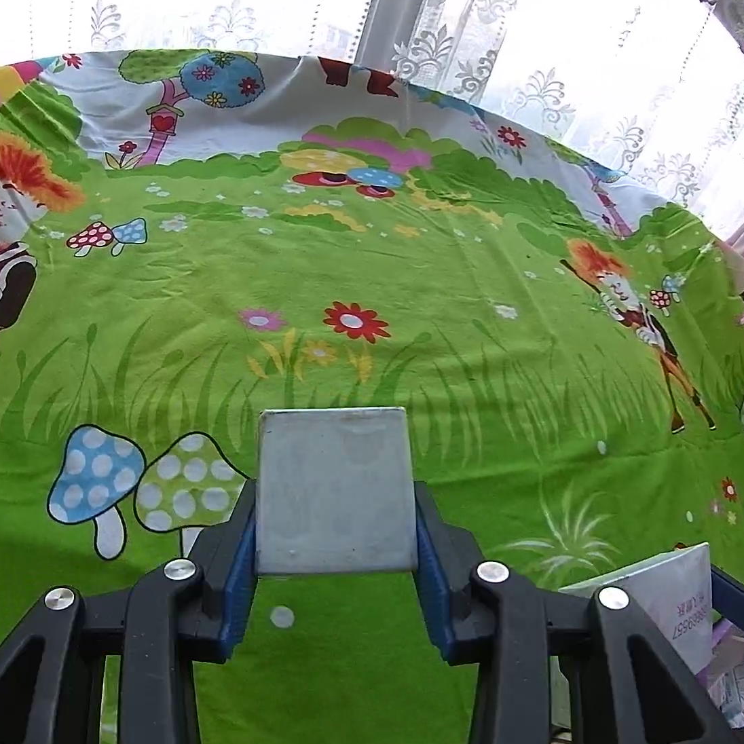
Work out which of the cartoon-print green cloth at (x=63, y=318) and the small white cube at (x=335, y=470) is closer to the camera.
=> the small white cube
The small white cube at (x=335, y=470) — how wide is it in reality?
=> approx. 39 mm
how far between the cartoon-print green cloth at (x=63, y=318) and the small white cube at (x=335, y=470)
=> approx. 204 mm
